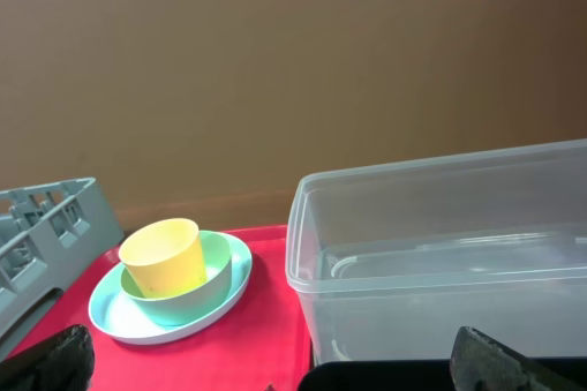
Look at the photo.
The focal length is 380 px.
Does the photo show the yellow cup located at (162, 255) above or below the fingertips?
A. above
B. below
A. above
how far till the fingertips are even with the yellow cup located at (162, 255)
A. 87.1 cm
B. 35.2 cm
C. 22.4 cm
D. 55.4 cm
C. 22.4 cm
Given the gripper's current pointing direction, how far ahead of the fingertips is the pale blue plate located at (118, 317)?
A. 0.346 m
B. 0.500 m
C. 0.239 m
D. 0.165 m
C. 0.239 m
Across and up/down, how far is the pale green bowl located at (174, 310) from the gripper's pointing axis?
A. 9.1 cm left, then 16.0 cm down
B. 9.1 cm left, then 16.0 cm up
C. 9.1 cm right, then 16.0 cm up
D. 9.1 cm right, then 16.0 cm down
A. 9.1 cm left, then 16.0 cm down
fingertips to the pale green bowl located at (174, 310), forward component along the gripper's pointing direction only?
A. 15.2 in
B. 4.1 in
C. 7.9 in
C. 7.9 in
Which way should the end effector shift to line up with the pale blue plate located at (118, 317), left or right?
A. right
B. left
B. left
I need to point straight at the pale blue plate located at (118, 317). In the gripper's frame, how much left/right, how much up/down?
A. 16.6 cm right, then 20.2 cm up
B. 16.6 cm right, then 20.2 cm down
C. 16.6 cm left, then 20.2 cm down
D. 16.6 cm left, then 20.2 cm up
C. 16.6 cm left, then 20.2 cm down
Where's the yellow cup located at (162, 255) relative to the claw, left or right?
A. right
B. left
B. left
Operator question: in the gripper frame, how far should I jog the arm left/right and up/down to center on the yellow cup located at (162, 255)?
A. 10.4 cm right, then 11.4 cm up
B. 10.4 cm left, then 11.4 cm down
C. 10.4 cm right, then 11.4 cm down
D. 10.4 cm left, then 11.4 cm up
B. 10.4 cm left, then 11.4 cm down
